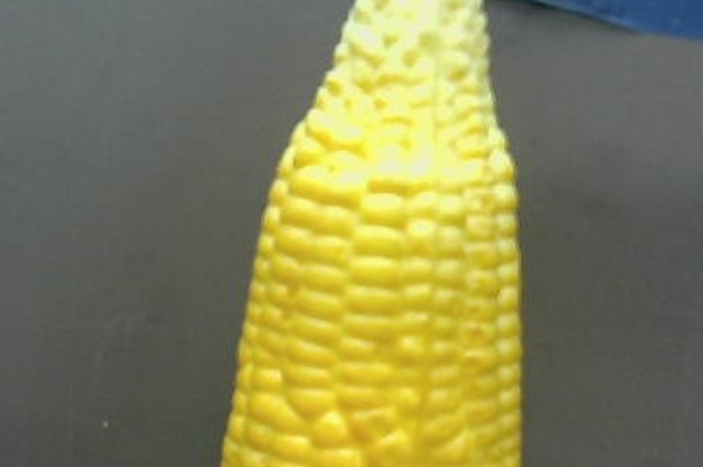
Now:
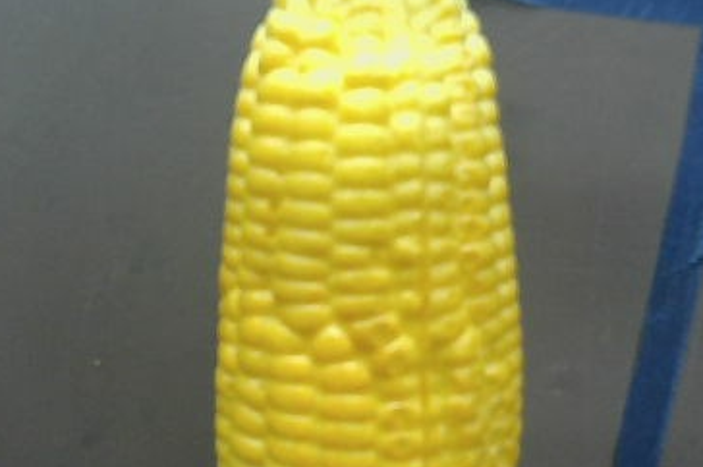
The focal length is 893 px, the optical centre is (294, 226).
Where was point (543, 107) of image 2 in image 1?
[639, 148]
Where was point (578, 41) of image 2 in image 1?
[683, 72]
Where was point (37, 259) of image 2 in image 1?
[43, 306]
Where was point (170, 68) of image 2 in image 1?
[203, 91]
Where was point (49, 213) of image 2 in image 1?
[58, 253]
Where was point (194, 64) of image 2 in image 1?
[230, 87]
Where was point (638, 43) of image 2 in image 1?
out of view
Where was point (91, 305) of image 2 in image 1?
[103, 361]
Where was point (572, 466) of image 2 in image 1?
out of view
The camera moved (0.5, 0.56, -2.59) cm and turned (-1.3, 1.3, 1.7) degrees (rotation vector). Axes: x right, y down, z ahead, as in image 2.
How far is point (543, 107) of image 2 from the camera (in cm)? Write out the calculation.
Same point in image 1: (639, 148)
Lens distortion: small
Without the rotation = (639, 148) rotated by (1.3, -1.3, -1.7) degrees = (614, 118)
Parallax in x = 614 - 543 = 71 px
Pixels from centre = 614 - 294 = 320 px
Depth = (focal length * move right - pixels from centre * move ahead) / parallax = (893 * 0.5 - 320 * (-2.59)) / 71 = (446.5 - (-828.8)) / 71 = 1275.3 / 71 = 18.0 cm
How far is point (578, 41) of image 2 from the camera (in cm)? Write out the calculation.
Same point in image 1: (683, 72)
Lens distortion: small
Without the rotation = (683, 72) rotated by (1.3, -1.3, -1.7) degrees = (656, 41)
Parallax in x = 656 - 578 = 78 px
Pixels from centre = 656 - 294 = 362 px
Depth = (focal length * move right - pixels from centre * move ahead) / parallax = (893 * 0.5 - 362 * (-2.59)) / 78 = (446.5 - (-937.58)) / 78 = 1384.08 / 78 = 17.7 cm
